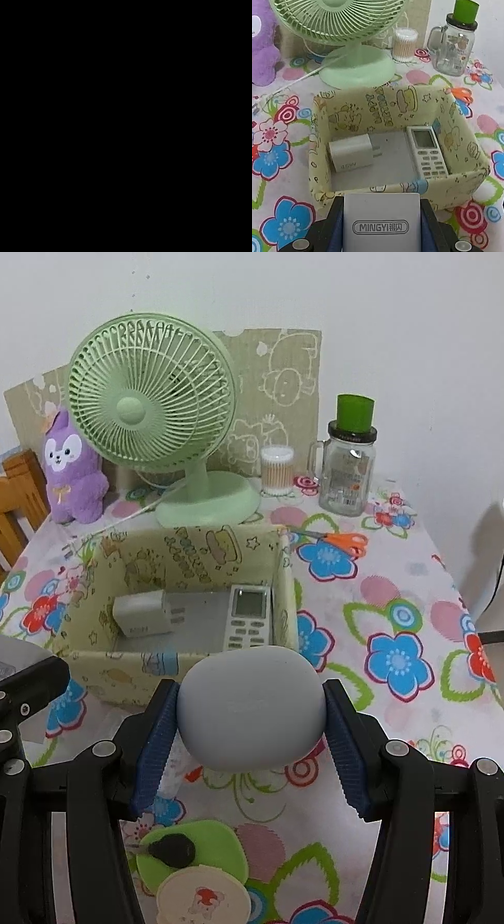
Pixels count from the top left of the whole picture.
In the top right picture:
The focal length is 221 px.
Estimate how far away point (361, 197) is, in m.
0.107
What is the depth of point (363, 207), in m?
0.105
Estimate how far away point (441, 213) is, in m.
0.296
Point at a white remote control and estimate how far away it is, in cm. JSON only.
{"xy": [427, 152], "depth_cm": 32.4}
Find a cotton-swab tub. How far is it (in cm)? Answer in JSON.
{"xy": [405, 44], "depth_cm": 48.0}
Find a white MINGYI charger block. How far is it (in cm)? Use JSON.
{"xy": [381, 231], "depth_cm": 10.0}
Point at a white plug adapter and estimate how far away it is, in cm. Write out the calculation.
Location: (351, 154)
Edges: (348, 136), (355, 168)
Apparent size = sqrt((355 - 348)**2 + (168 - 136)**2) = 33 px
True size ~ 4.8 cm
Depth = focal length * true size / apparent size = 221 * 4.8 / 33 = 32.1 cm
